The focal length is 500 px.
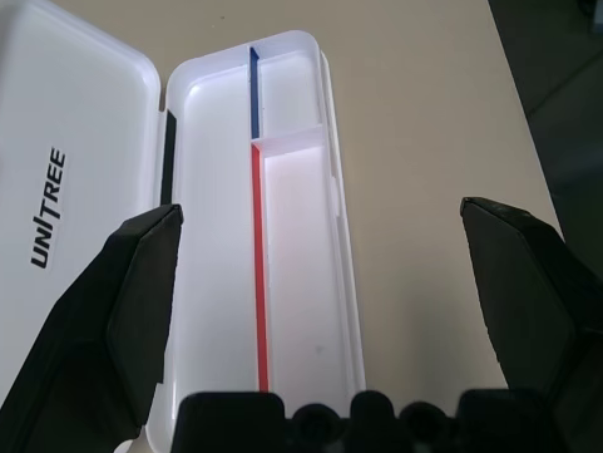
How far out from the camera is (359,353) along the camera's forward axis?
198 millimetres

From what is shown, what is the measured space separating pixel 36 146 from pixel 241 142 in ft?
0.307

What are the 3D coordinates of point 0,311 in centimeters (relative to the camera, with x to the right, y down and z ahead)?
(-11.0, 3.1, 17.8)

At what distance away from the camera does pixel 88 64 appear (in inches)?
9.30

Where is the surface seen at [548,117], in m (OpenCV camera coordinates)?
(0.202, -0.090, 0.406)

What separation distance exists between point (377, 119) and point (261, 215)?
0.072 m

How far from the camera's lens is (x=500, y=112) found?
22.0 cm

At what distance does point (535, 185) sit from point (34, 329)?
0.206 meters

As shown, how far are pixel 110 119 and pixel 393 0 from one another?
0.530 feet

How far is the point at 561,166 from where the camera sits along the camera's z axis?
1.304 ft

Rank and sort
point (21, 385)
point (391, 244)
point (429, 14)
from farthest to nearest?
point (429, 14) > point (391, 244) > point (21, 385)

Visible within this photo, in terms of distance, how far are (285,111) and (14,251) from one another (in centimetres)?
13.9

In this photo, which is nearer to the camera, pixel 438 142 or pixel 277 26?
pixel 438 142

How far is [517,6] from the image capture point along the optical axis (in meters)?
1.186

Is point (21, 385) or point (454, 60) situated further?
point (454, 60)

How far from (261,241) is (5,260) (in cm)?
10.3

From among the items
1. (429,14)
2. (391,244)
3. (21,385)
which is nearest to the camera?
(21,385)

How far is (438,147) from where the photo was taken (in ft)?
0.731

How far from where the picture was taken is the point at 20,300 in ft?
0.606

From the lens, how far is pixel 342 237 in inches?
8.54

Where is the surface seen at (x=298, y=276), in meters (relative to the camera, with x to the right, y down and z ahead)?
(-0.001, 0.021, 0.215)

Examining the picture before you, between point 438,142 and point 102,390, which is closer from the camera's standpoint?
point 102,390

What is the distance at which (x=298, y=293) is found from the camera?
0.212 m
